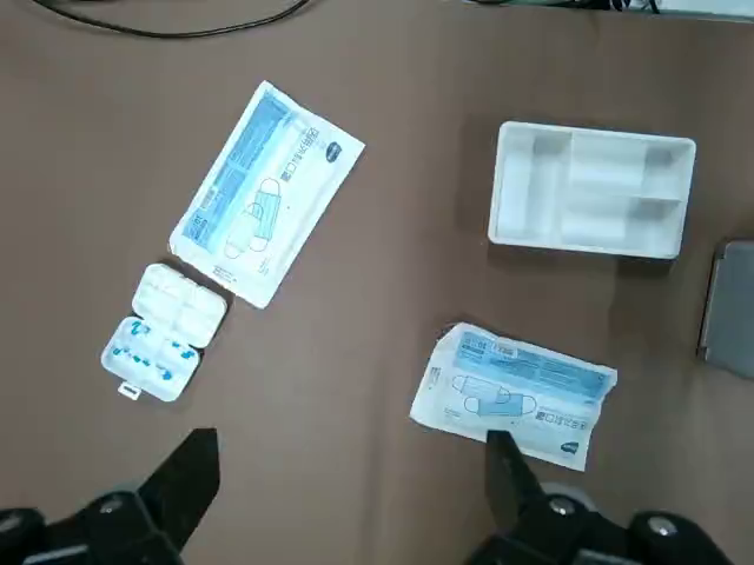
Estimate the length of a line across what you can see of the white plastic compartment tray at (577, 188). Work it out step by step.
Physical size ≈ 23.4 cm
Edge pixels: (494, 181), (687, 200)
Size in pixels = sqrt((687 - 494)^2 + (200 - 181)^2) = 194 px
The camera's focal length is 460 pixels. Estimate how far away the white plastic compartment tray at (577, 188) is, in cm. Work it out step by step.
Depth = focal length * physical size / size in pixels = 460 * 23.4 / 194 = 55.5 cm
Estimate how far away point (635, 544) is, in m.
0.090
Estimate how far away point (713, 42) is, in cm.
55.9
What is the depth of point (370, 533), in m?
0.624
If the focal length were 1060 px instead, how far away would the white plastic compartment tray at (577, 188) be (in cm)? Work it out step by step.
Depth = focal length * physical size / size in pixels = 1060 * 23.4 / 194 = 127.9 cm
